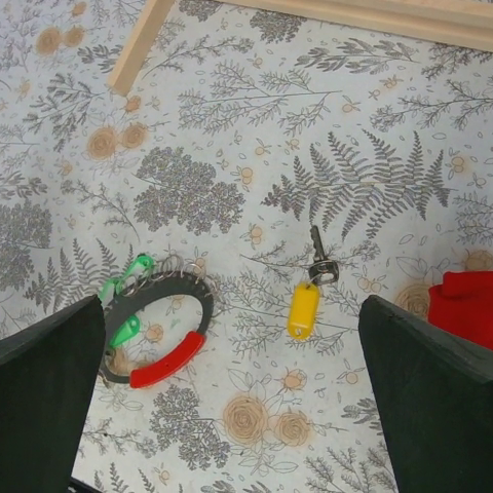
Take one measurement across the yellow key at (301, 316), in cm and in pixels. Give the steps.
Actual size: about 4.9 cm
Opposite edges: (298, 338), (308, 282)
Apparent size = sqrt((308 - 298)^2 + (338 - 282)^2) = 57 px
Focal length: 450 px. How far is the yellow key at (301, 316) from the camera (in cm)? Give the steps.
Distance from the camera = focal length * actual size / apparent size = 450 * 4.9 / 57 = 38.7 cm
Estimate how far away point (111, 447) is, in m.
0.417
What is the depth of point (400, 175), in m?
0.374
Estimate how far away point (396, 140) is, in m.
0.380
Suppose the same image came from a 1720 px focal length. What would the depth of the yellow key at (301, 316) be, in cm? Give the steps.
Distance from the camera = focal length * actual size / apparent size = 1720 * 4.9 / 57 = 147.9 cm
